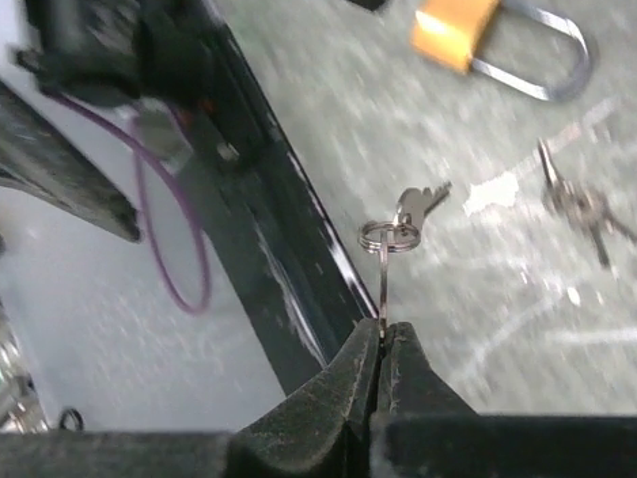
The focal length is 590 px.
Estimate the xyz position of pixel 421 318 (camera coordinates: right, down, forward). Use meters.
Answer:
(0.074, 0.057, 0.413)

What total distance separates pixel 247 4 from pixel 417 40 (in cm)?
18.0

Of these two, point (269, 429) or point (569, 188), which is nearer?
point (269, 429)

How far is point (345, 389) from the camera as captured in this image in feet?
0.317

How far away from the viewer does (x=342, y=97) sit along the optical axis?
445 mm

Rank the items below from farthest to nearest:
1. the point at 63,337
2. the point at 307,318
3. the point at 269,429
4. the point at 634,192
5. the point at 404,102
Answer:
the point at 63,337 → the point at 307,318 → the point at 404,102 → the point at 634,192 → the point at 269,429

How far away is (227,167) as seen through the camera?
20.43 inches

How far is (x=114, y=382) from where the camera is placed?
66.1cm

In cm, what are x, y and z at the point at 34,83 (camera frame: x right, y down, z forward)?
(-18.8, -10.5, 43.4)

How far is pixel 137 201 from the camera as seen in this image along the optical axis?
1.992 ft

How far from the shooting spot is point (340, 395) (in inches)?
3.69

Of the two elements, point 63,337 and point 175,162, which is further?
point 63,337

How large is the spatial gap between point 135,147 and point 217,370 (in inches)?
8.97

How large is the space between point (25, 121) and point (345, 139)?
1.136 ft

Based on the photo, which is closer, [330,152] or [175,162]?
[330,152]

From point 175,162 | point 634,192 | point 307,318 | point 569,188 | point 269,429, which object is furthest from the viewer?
point 175,162

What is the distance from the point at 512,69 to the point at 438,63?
5.4 centimetres

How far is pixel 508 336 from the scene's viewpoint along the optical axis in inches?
14.58

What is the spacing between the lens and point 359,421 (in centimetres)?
8.4

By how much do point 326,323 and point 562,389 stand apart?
0.189m

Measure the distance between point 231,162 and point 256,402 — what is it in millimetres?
207

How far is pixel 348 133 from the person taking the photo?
444 millimetres

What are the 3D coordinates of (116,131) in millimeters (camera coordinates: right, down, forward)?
(-167, -91, 533)
